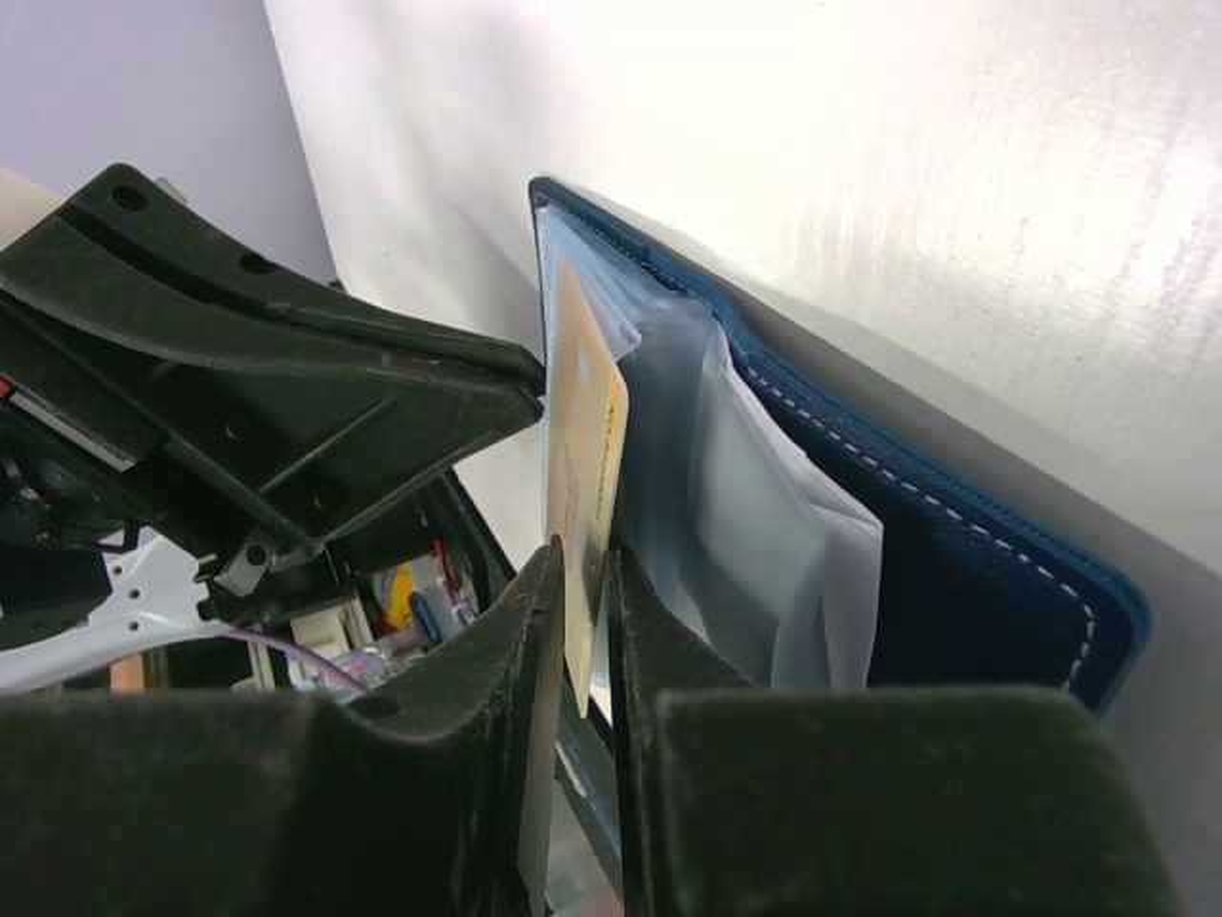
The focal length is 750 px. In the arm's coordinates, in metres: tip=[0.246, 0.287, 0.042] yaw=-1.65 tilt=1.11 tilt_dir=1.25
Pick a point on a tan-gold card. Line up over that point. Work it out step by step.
Tan-gold card: at (587, 428)
Going straight down, the gripper lands at: (585, 561)
Error right in the picture ≈ -0.010 m
Error up in the picture ≈ 0.024 m
Picture right, in the arm's axes = (cos(yaw), sin(yaw)) = (cos(-1.65), sin(-1.65)) = (-0.079, -0.997)
Picture up, in the arm's axes = (-sin(yaw), cos(yaw)) = (0.997, -0.079)
Move = error right * picture right + error up * picture up = -0.010 * (-0.079, -0.997) + 0.024 * (0.997, -0.079) = (0.025, 0.008) m
Goal = tip + move = (0.246, 0.287) + (0.025, 0.008) = (0.271, 0.295) m
Length of the move = sqrt(0.025^2 + 0.008^2) = 0.026 m
Already lined up (within 0.02 m)? 0.026 >= 0.02, so no
